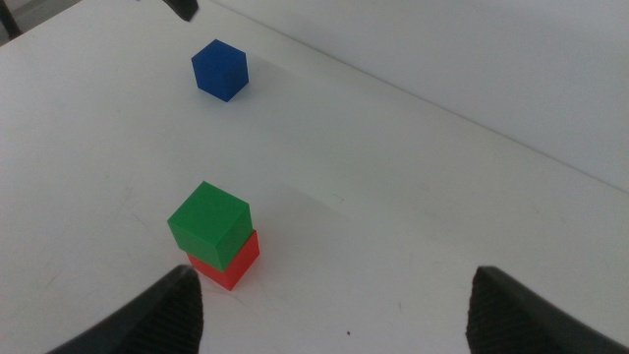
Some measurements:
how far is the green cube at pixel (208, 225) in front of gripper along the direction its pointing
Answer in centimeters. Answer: About 24.5 cm.
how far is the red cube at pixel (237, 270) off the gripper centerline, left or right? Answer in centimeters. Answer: Left: 8.3 cm.
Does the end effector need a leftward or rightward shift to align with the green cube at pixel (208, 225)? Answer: Left.
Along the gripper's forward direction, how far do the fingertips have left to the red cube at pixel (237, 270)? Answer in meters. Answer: About 0.283 m.
